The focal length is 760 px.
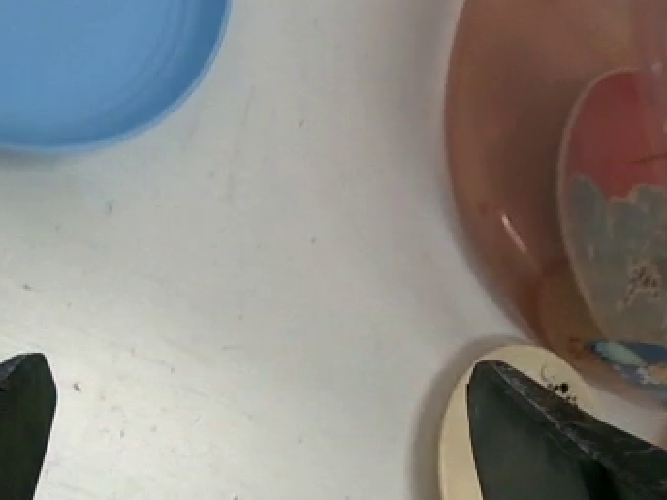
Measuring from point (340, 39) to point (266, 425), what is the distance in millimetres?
218

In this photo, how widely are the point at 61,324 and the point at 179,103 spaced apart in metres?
0.110

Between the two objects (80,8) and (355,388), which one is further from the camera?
(355,388)

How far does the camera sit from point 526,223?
1.405 feet

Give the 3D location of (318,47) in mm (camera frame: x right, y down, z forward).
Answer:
(-9, -112, 427)

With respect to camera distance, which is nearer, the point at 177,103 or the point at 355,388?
the point at 177,103

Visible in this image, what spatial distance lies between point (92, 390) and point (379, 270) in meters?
0.176

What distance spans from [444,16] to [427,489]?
0.952ft

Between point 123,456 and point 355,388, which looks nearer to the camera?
point 123,456

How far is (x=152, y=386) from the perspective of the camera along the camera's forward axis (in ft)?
1.110

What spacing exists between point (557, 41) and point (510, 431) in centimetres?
33.0

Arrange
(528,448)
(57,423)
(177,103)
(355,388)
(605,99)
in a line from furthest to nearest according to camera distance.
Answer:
1. (355,388)
2. (605,99)
3. (177,103)
4. (57,423)
5. (528,448)

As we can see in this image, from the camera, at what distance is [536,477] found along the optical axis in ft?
0.357

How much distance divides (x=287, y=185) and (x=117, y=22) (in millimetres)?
116

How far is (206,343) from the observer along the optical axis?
358 millimetres

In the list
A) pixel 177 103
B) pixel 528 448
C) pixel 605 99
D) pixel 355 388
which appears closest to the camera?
pixel 528 448

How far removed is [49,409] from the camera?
0.146m

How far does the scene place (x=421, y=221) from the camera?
0.455 m

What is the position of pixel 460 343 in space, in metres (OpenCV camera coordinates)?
(0.075, 0.057, 0.459)

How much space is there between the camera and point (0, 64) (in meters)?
0.313

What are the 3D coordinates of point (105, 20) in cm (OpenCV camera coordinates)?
(-10.4, -10.4, 34.5)

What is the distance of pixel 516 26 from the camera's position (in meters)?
0.440

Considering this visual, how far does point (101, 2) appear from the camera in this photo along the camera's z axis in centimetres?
34.6
